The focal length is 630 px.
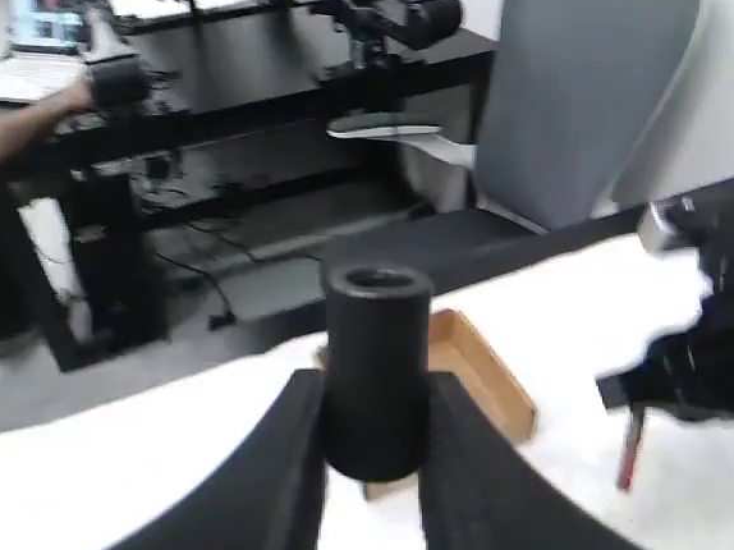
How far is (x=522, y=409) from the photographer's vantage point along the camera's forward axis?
0.534m

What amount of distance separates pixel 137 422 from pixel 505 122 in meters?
0.969

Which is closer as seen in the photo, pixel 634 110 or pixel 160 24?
pixel 634 110

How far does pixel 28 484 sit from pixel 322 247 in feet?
5.264

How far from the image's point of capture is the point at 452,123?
1521 millimetres

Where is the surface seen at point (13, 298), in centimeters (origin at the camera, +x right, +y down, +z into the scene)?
(-93.8, 6.2, 169.7)

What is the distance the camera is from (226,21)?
1955 mm

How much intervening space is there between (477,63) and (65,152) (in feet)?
3.002

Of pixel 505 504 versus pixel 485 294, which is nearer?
pixel 505 504

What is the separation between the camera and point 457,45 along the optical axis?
59.26 inches

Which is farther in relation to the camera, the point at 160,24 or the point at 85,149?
the point at 160,24

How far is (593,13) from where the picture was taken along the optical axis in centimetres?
105.8

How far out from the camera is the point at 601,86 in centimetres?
104.1

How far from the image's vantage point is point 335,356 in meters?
0.107

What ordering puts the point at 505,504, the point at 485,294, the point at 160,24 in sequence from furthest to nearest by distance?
the point at 160,24
the point at 485,294
the point at 505,504

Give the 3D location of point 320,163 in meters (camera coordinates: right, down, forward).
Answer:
(-0.183, -0.440, 2.460)

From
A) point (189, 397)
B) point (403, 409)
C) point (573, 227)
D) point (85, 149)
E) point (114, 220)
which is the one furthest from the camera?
point (114, 220)

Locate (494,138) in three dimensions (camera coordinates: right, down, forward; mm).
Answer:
(271, -290, 1331)

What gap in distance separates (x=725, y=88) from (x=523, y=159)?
1.227ft

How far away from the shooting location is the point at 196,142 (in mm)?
1322

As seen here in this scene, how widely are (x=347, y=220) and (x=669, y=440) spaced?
176.1 cm

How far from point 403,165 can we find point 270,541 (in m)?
2.251

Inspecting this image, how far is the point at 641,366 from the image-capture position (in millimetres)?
325
